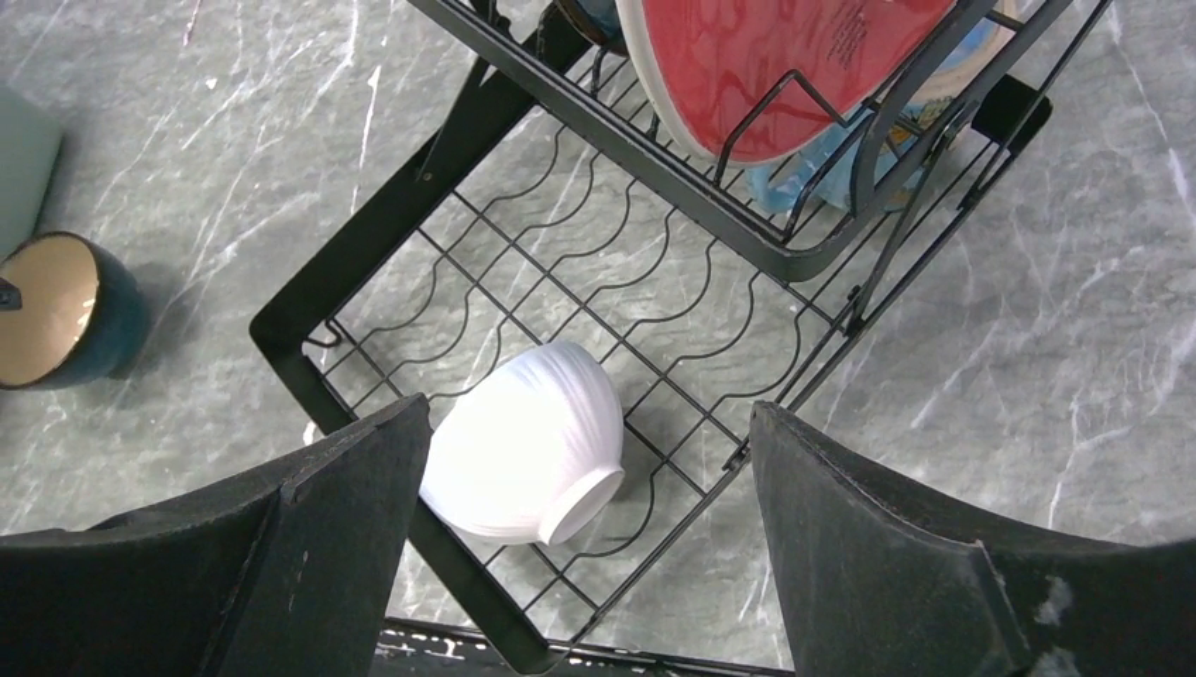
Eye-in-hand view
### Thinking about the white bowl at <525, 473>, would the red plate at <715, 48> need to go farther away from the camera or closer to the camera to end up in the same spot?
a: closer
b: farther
b: farther

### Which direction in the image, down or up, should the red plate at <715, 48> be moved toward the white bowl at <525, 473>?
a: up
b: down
b: down

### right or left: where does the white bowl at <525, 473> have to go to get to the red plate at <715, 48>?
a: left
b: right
b: right

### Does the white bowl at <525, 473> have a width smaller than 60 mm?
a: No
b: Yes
a: No

